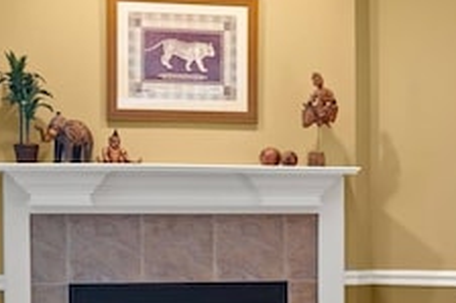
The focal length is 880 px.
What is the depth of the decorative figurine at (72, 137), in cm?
372.1
